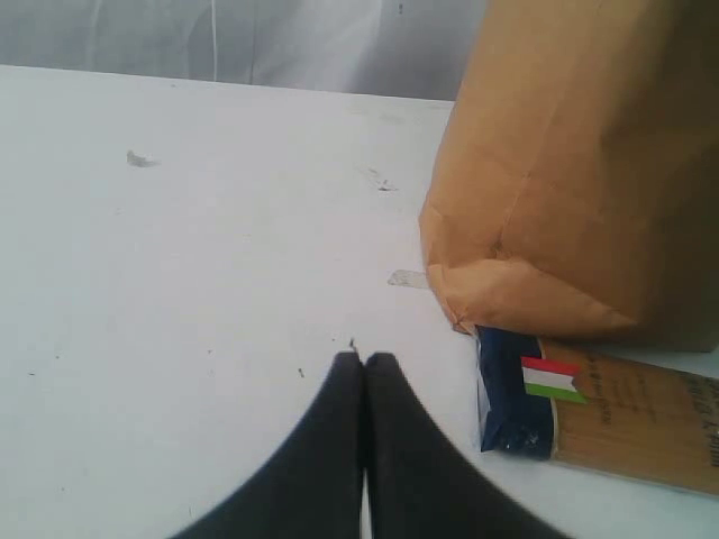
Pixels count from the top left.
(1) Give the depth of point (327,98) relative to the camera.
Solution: 71.3 cm
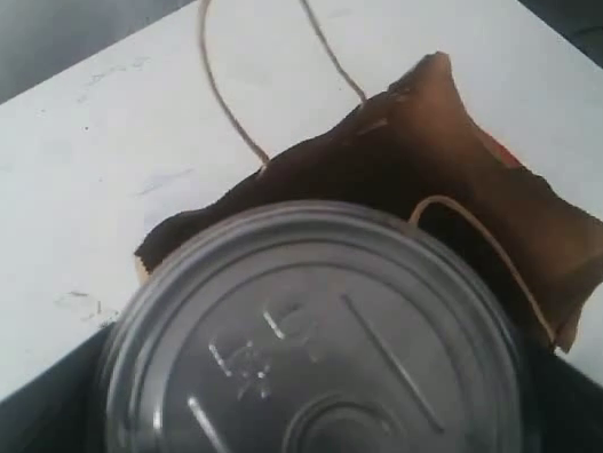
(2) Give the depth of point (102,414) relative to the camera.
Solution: 9.7 cm
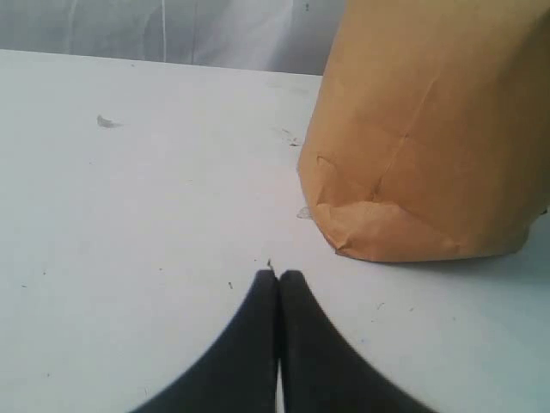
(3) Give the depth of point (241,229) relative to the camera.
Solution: 38.7 cm
